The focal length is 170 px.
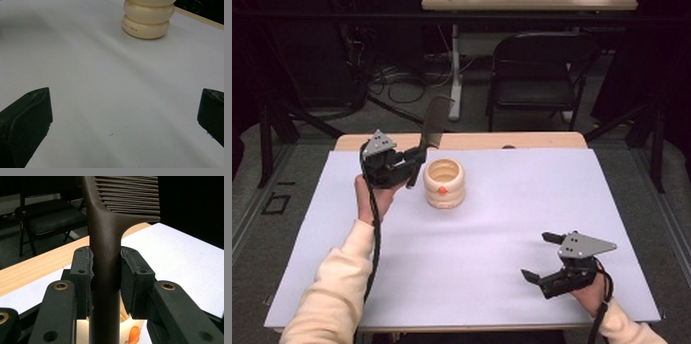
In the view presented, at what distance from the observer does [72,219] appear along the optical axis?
1.053 m

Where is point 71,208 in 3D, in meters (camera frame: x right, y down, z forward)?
(-0.293, -0.369, 1.181)

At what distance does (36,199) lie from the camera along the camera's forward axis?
1.307m

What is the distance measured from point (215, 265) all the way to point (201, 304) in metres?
0.157

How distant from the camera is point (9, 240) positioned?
146.9 cm

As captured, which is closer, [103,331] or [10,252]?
[103,331]

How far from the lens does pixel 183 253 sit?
0.478 m

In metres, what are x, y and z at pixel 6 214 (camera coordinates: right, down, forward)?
(-1.124, -0.487, 1.685)

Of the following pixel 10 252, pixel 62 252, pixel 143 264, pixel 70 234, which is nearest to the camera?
pixel 143 264

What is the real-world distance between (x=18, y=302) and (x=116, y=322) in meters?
0.252

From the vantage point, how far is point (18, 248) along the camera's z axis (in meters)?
1.407

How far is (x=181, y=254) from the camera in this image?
1.549 feet

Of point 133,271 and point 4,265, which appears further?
point 4,265

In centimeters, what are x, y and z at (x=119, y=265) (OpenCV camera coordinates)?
(0.4, 0.3, 10.4)

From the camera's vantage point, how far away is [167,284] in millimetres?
77

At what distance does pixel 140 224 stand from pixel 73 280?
1.839 feet

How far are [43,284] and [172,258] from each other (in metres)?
0.320

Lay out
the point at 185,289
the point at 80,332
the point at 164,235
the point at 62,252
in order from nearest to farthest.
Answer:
1. the point at 80,332
2. the point at 185,289
3. the point at 62,252
4. the point at 164,235

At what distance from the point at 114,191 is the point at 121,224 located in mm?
21

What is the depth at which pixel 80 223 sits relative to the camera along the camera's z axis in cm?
106.7

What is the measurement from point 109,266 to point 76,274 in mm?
29

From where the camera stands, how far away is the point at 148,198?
0.366 feet

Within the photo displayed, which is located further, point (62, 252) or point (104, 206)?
point (62, 252)
